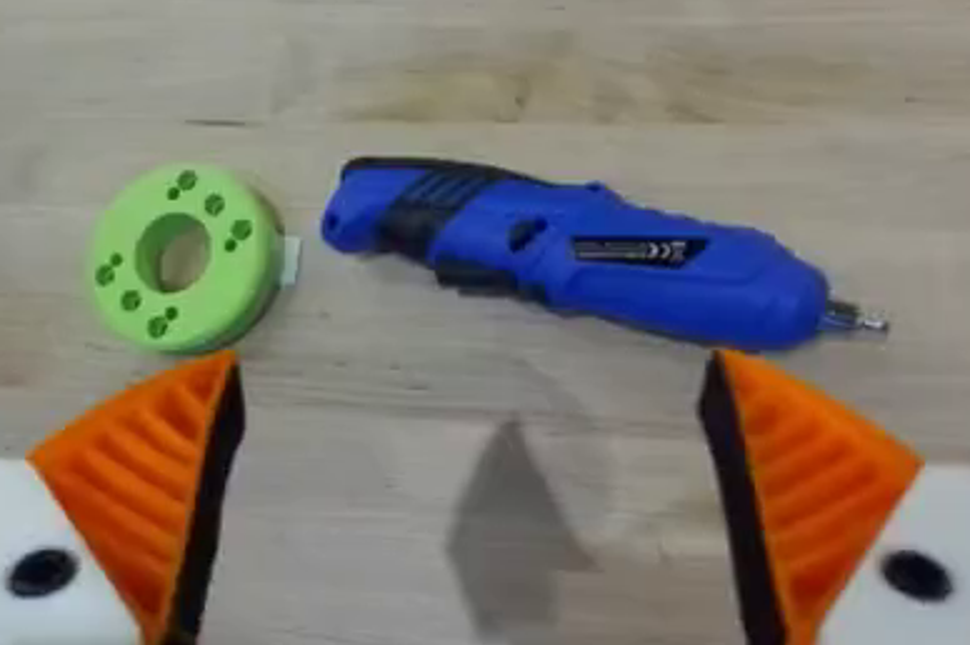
Query: How long is the screwdriver near column 583, row 266 in reality? Measure in metres. Roughly is fine. Tell me briefly.
Result: About 0.22 m, I think.
Query: The screwdriver near column 583, row 266 width? Measure in metres. Roughly is fine. Tell me briefly.
Result: Just about 0.05 m.
Query: Roughly how far is the screwdriver near column 583, row 266 from the lime-green disc near column 178, row 261 in the actual scene? Measure in metres. Roughly is fine. Tell me briefly.
Result: Around 0.20 m.
